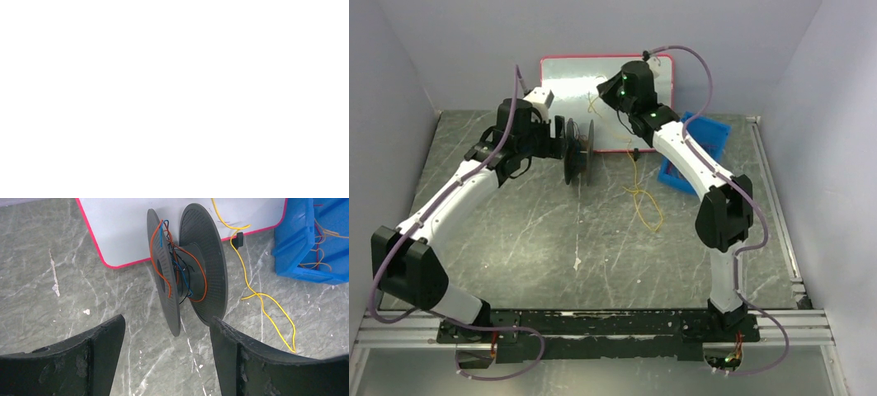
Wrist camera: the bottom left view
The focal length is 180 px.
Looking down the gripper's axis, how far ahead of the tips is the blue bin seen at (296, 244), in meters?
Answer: The blue bin seen at (296, 244): 0.236 m.
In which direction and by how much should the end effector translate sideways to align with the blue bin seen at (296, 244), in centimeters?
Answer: Estimate: 25.6 cm to the right.
